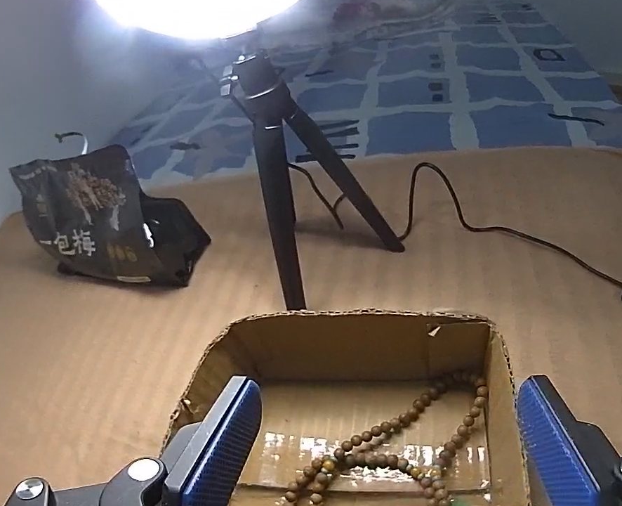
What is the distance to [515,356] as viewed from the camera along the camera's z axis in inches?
10.30

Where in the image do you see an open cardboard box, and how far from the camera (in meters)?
(230, 363), 0.266 meters

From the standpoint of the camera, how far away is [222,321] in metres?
0.36

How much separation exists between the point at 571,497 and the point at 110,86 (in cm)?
106.4

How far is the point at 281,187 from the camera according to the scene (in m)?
0.30

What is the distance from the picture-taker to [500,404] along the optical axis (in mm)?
200

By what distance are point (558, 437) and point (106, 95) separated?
103.4cm

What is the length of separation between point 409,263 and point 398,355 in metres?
0.12

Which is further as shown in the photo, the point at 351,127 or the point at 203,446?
the point at 351,127

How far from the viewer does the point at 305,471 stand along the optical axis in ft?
0.74

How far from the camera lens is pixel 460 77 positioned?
0.67 m

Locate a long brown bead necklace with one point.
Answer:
(378, 504)

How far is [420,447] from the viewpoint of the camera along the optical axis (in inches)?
8.99

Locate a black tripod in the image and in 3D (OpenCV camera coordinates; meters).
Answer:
[279, 195], at (-0.022, -0.040, 0.302)

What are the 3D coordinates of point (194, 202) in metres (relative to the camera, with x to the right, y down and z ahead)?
(-0.146, -0.062, 0.520)

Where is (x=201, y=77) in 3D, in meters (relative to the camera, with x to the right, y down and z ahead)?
(-0.292, -0.442, 1.020)

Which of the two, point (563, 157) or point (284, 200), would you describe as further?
point (563, 157)

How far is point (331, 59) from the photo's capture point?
0.87 meters

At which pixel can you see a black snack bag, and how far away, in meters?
[104, 223], 0.397 meters

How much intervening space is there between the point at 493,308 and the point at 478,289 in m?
0.02

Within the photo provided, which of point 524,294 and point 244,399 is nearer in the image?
point 244,399
